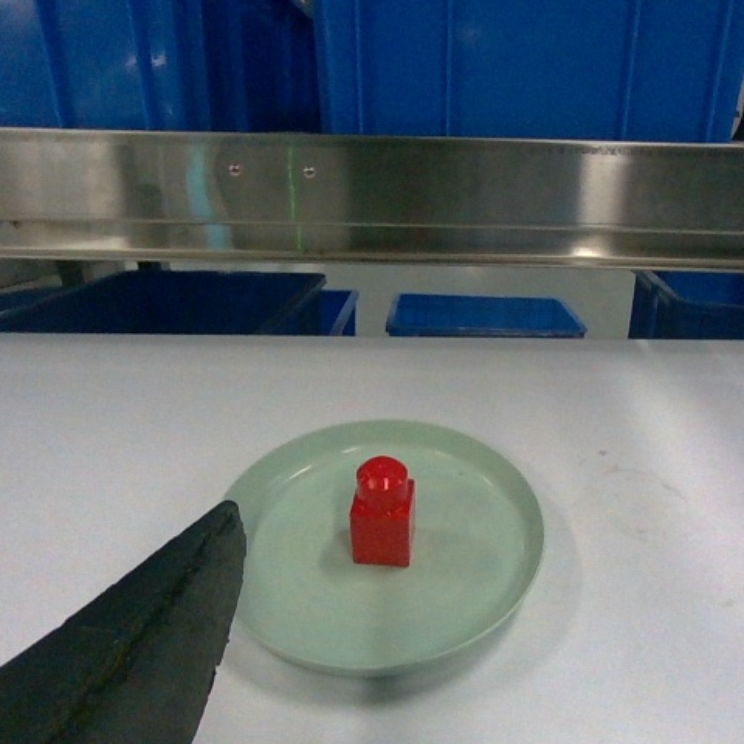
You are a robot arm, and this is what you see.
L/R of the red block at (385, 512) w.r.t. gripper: left
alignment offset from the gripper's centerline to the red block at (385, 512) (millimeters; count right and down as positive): -40, 143
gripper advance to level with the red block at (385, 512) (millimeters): 164
